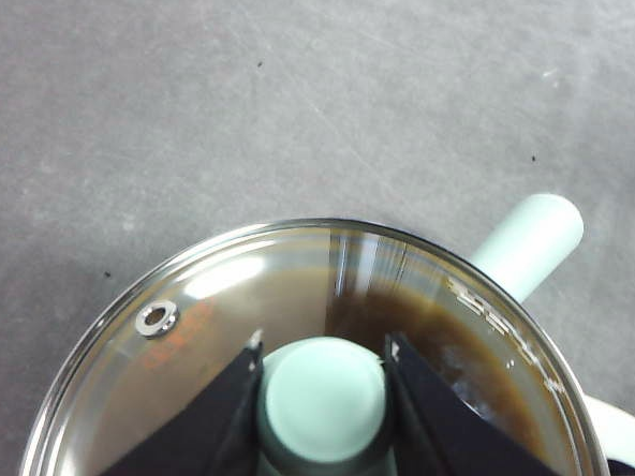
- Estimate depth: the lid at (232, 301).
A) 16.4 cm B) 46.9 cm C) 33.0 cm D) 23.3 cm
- A
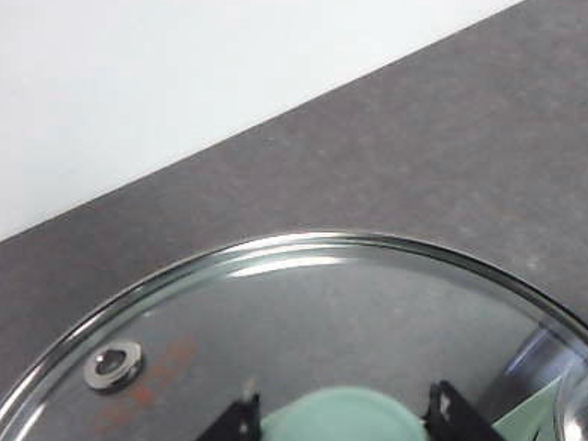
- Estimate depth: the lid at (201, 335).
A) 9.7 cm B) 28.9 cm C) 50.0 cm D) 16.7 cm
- D
